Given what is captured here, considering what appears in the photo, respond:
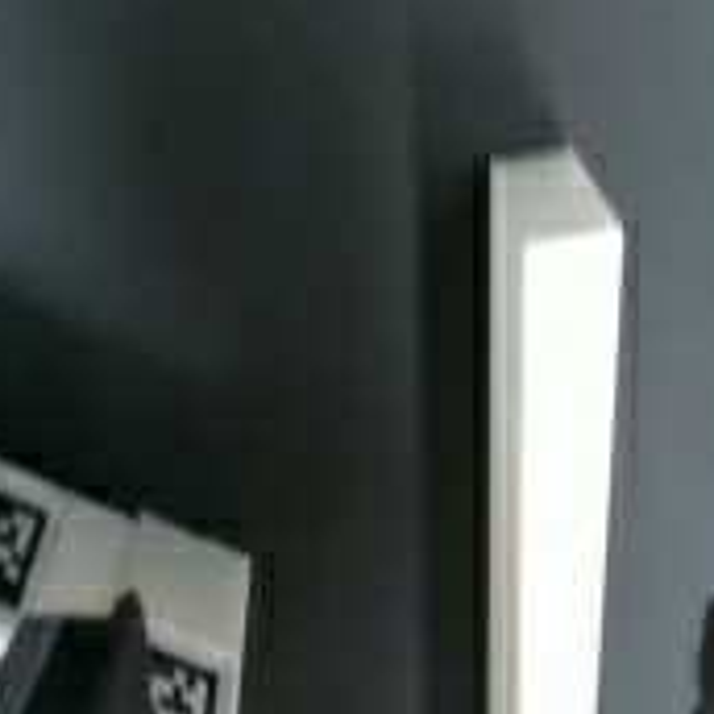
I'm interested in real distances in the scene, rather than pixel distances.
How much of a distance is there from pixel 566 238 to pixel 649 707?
118mm

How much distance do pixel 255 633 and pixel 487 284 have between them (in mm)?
87

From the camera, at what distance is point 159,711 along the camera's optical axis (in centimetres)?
15.0

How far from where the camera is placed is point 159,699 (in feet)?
0.497

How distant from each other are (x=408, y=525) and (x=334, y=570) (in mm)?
23

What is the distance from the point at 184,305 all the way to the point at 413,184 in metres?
0.059

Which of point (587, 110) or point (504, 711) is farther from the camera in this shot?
point (504, 711)

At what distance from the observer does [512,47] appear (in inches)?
6.00

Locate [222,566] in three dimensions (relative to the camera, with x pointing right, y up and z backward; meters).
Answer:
(-0.036, -0.032, -0.180)

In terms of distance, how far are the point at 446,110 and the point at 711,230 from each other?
2.89 inches

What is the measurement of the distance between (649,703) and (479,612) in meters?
0.061

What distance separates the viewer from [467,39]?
15.1 centimetres

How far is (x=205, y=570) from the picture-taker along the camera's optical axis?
0.177m

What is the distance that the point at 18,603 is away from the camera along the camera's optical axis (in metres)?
0.153

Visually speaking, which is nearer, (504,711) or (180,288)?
(180,288)

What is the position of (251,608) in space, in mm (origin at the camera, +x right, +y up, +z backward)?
(-30, -40, -190)

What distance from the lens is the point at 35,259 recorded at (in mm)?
160

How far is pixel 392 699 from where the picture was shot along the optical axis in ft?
0.661

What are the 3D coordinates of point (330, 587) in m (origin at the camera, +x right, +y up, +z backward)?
(-0.008, -0.037, -0.190)

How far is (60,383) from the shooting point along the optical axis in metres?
0.169
